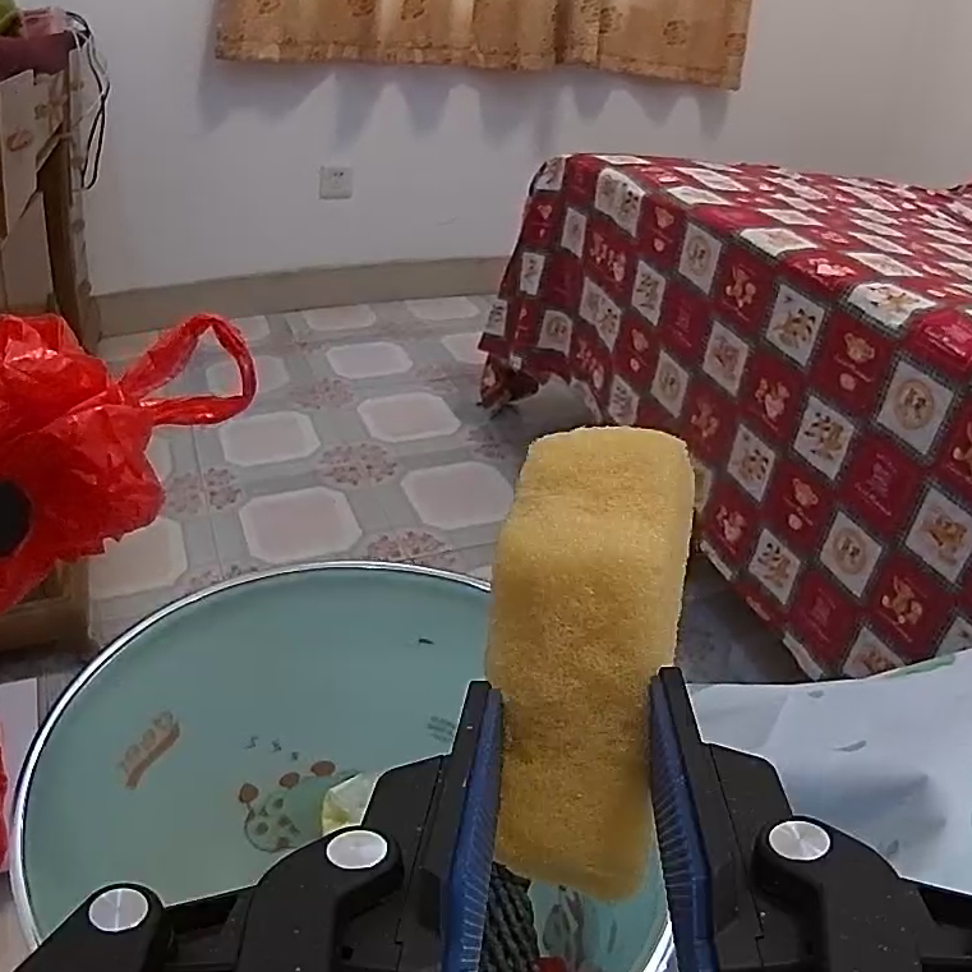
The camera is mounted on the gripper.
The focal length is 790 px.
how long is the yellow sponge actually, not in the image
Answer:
Approximately 7.8 centimeters
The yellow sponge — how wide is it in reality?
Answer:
Approximately 2.7 centimeters
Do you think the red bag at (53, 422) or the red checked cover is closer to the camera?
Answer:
The red bag
